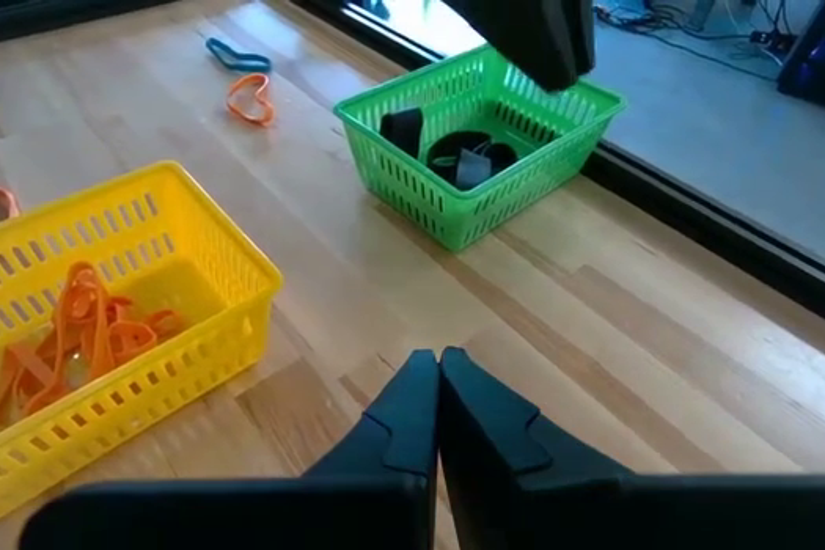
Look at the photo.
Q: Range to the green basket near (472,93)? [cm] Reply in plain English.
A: The green basket near (472,93) sits 37.5 cm from the camera.
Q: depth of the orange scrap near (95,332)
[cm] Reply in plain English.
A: Looking through the camera, the orange scrap near (95,332) is about 23.0 cm away.
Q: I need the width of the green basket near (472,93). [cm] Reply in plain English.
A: The estimated width of the green basket near (472,93) is 16.1 cm.
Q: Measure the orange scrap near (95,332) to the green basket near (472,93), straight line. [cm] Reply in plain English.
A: Straight-line distance, the orange scrap near (95,332) to the green basket near (472,93): 29.2 cm.
